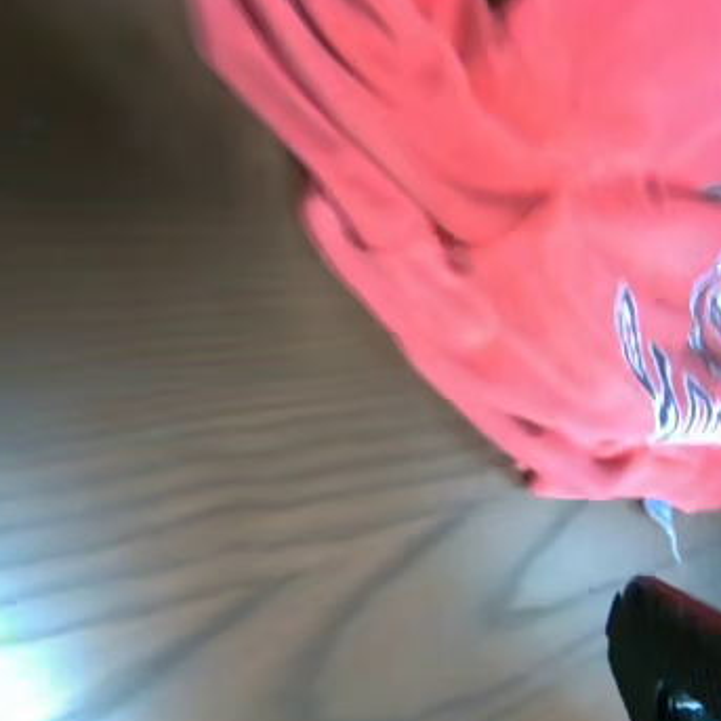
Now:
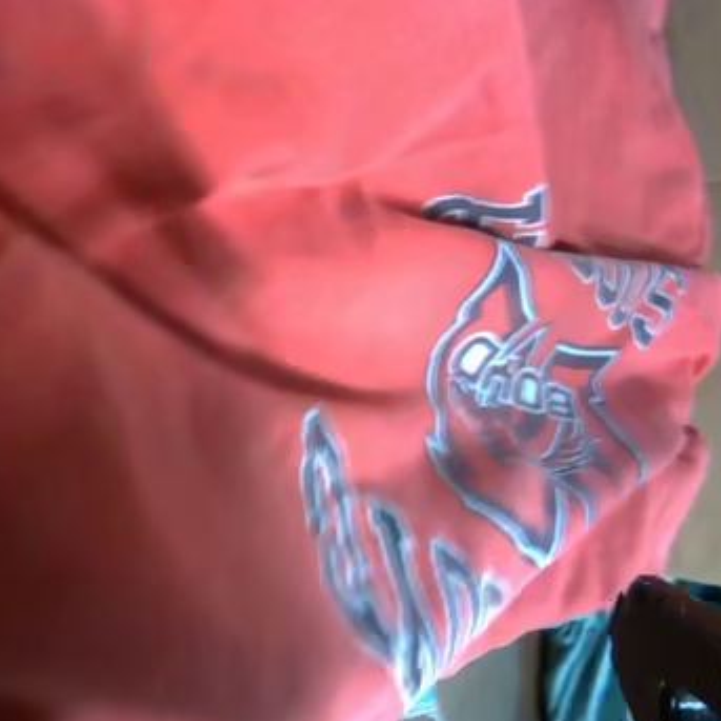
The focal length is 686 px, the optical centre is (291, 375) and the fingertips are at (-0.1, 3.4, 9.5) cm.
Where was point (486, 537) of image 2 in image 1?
out of view
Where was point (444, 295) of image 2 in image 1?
[706, 247]
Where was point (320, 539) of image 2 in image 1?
[623, 339]
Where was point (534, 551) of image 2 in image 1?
out of view
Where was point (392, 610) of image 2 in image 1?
[656, 385]
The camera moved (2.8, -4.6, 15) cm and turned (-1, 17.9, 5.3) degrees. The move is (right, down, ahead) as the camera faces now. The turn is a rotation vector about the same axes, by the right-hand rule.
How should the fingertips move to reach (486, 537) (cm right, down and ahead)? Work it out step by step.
In image 1: out of view, so can't triangulate
Estimated depth ≈ 17.4 cm
Right of the camera = (x - centre x) * depth / focal length = (486 - 291) * 17.4 / 686 = 4.9 cm
Down from the camera = (y - centre y) * depth / focal length = (537 - 375) * 17.4 / 686 = 4.1 cm
From the fingertips = (right, down, depth) - fingertips = (4.9, 4.1, 17.4) - (-0.1, 3.4, 9.5) = (5.0, 0.7, 7.9) cm
Is that point where the fingertips would close? no
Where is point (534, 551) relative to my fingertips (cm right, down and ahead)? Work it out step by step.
In image 1: out of view, so can't triangulate
Estimated depth ≈ 19.5 cm
Right of the camera = (x - centre x) * depth / focal length = (534 - 291) * 19.5 / 686 = 6.9 cm
Down from the camera = (y - centre y) * depth / focal length = (551 - 375) * 19.5 / 686 = 5.0 cm
From the fingertips = (right, down, depth) - fingertips = (6.9, 5.0, 19.5) - (-0.1, 3.4, 9.5) = (7.0, 1.6, 10.0) cm
Is that point where the fingertips would close? no
